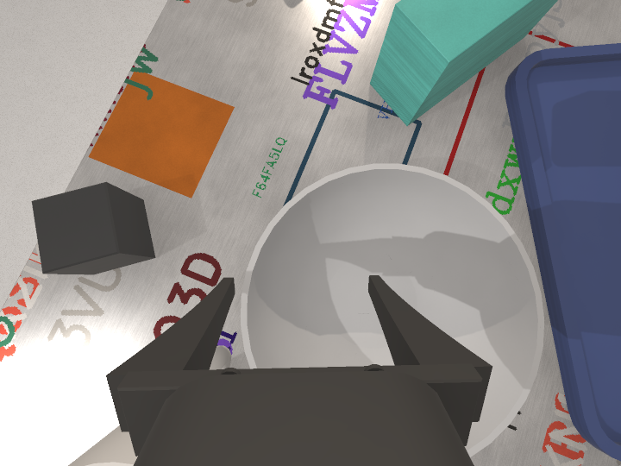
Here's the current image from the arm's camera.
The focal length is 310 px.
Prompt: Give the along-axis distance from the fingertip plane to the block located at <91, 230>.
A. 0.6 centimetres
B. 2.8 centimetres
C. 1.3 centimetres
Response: B. 2.8 centimetres

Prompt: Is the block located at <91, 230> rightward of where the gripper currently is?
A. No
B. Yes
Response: A. No

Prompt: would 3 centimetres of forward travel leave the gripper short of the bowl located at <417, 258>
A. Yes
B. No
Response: A. Yes

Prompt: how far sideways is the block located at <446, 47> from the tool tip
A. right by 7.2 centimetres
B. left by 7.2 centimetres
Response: A. right by 7.2 centimetres

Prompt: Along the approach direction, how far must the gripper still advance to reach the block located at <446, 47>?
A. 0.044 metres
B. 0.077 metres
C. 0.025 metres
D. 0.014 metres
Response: A. 0.044 metres

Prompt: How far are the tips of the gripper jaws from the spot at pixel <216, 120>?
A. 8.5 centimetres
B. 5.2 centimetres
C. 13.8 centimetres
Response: C. 13.8 centimetres

